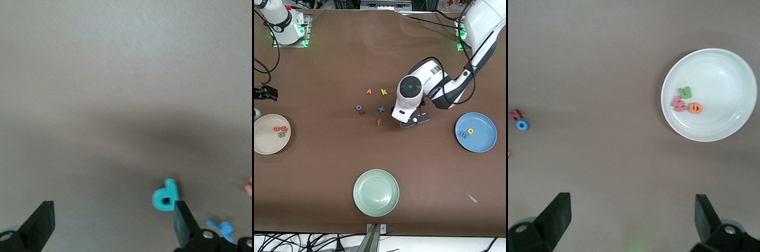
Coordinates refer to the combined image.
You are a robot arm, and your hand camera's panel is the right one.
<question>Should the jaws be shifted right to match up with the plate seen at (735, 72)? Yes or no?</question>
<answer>yes</answer>
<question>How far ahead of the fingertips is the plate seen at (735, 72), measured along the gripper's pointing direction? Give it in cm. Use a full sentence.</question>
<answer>Along the tool axis, the plate seen at (735, 72) sits beyond the tool tip by 28.9 centimeters.</answer>
